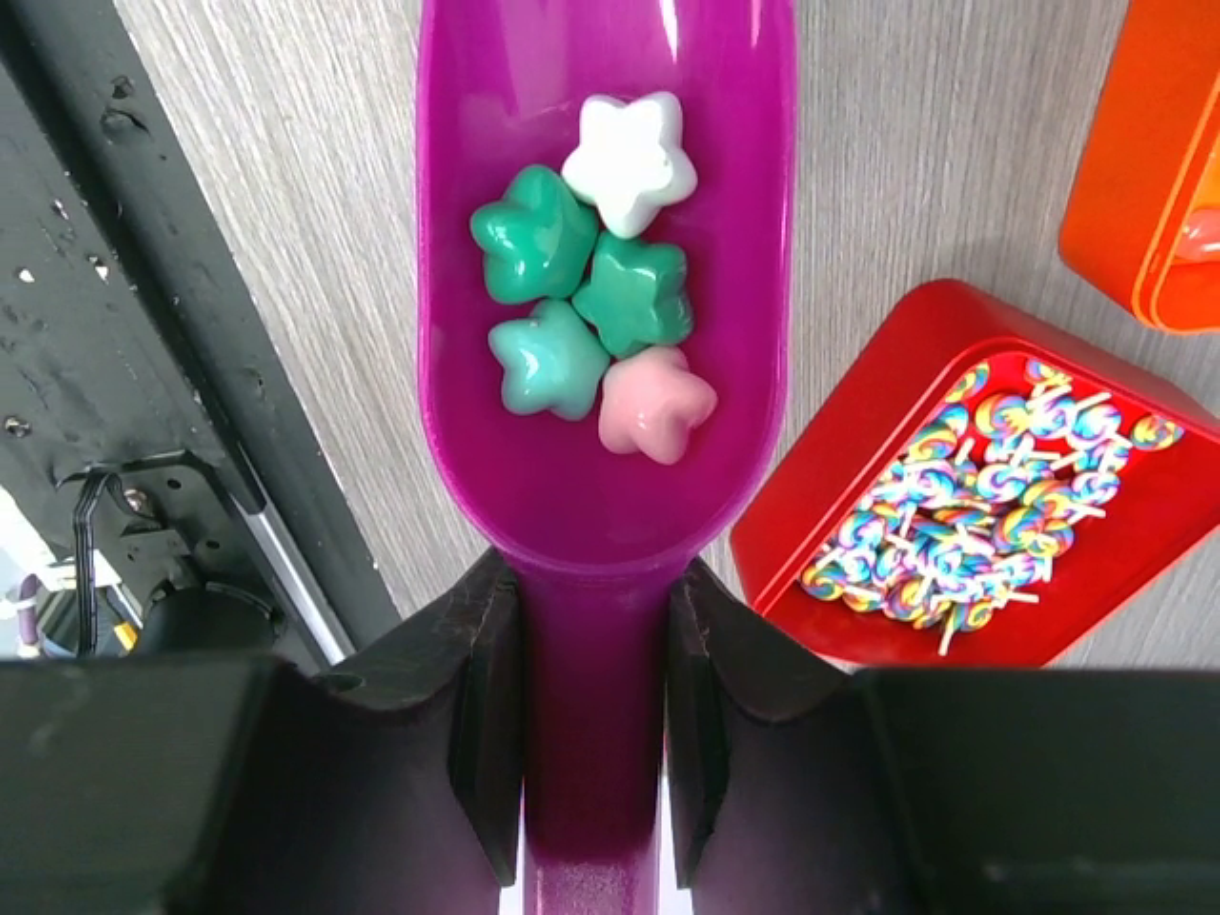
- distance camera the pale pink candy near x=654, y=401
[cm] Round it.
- 13 centimetres.
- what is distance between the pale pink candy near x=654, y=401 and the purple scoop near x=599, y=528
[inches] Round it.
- 1 inch.
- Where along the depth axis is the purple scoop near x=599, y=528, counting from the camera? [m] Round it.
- 0.12 metres.
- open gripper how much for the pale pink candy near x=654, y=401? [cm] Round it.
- 2 centimetres.
